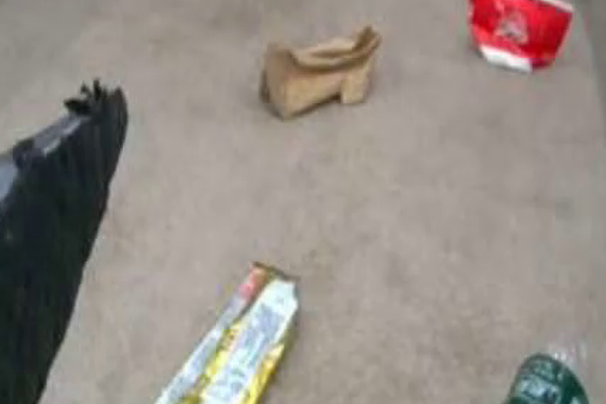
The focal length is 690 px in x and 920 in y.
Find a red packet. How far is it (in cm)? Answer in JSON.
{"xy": [519, 24], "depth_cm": 106.0}
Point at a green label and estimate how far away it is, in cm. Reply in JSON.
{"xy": [547, 394], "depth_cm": 50.9}
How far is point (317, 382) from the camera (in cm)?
59.2
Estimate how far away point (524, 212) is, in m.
0.794
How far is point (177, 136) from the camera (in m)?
0.852
